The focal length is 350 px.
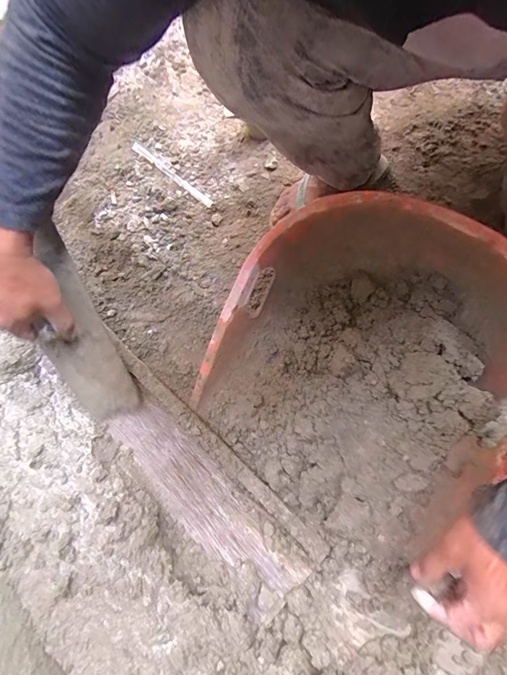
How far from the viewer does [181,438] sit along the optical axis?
54.3cm

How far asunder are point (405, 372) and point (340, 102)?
0.347 metres

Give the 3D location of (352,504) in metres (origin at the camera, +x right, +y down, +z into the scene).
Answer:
(0.130, 0.218, 0.453)

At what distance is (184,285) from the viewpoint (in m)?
0.626

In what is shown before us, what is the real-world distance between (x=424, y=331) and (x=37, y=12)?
543 mm

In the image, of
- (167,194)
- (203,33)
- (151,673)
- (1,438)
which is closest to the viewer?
(203,33)

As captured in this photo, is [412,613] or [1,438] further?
[1,438]

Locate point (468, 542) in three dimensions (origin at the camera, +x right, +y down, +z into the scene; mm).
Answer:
(207, 197, 333)

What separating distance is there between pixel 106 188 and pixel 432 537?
0.801m

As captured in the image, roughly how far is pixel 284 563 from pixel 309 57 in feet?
1.830

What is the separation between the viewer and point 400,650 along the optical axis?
42.9cm

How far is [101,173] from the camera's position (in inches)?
27.79

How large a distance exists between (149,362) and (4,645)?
0.384 meters

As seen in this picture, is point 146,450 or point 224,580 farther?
point 146,450

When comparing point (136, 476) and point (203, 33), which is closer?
point (203, 33)

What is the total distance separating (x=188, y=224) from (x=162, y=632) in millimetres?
625

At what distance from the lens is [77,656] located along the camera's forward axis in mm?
422

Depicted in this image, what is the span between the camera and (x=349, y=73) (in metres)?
0.301

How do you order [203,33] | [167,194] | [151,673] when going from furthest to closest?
[167,194]
[151,673]
[203,33]

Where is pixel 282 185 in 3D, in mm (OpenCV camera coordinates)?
(54, -290, 661)

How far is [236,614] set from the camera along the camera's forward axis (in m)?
0.439

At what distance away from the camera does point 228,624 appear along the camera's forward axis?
0.431 metres

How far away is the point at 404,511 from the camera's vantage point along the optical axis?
0.464 meters
